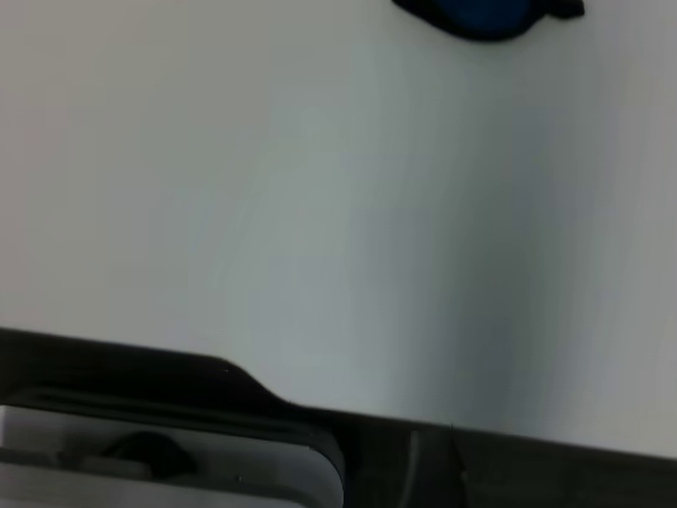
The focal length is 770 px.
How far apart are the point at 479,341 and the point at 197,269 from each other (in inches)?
7.31

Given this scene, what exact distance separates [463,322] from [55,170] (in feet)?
0.898

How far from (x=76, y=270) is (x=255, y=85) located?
16.3cm

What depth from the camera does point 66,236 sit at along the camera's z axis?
492mm

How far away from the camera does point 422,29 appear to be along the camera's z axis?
47.2 centimetres

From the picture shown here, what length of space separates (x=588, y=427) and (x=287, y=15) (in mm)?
320

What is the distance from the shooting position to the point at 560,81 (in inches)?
18.57

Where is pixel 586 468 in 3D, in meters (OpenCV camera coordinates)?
(0.370, 0.321, 1.150)

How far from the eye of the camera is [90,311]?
19.56 inches

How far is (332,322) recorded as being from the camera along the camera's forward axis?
49.1 centimetres

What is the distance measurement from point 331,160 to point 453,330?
5.21 inches

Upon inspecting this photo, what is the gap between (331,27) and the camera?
473 mm

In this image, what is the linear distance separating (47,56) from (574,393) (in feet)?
1.280

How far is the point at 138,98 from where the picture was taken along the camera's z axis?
0.482 m

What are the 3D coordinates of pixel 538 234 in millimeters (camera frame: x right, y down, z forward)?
(124, -12, 481)

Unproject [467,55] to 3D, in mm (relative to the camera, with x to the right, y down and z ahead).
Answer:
(78, -121, 472)

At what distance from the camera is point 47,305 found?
497 mm

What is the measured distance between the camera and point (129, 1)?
0.476 meters
